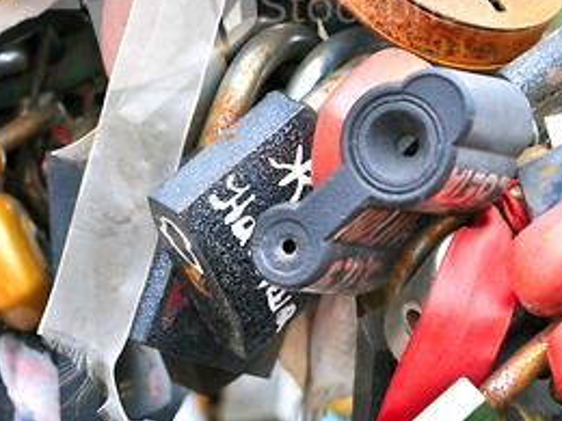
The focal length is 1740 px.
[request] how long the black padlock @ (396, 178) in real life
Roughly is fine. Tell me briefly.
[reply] At its longest, the black padlock @ (396, 178) measures roughly 0.09 metres.
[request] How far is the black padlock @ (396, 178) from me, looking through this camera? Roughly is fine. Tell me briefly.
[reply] The black padlock @ (396, 178) is at a depth of 0.51 metres.
